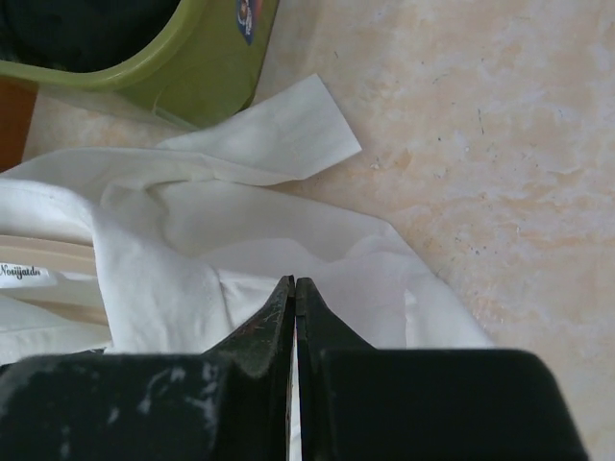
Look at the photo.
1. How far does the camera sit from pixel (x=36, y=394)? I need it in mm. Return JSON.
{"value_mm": 32}
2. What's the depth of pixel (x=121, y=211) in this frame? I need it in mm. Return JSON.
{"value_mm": 362}
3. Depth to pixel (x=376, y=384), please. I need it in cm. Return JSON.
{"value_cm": 3.3}
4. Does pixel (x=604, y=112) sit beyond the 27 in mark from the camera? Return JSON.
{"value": false}
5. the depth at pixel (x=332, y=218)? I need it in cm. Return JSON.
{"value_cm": 36.4}
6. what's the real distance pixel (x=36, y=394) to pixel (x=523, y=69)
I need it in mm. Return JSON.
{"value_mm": 408}
